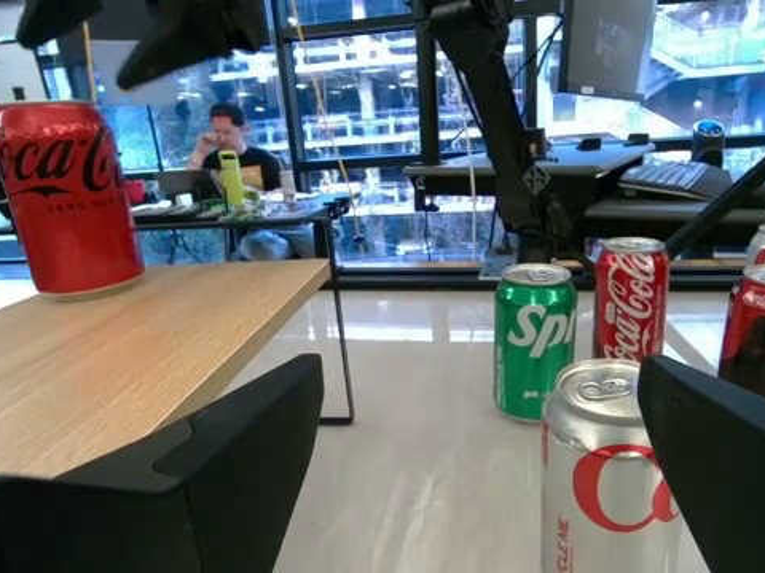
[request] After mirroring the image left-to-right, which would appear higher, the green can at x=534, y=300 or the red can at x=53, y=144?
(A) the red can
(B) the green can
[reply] A
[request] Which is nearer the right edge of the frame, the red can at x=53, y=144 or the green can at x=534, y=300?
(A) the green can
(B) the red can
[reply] A
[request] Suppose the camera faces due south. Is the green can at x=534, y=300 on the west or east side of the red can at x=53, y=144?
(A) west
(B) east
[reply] A
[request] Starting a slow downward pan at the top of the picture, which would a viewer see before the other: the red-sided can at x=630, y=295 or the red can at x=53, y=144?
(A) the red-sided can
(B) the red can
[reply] B
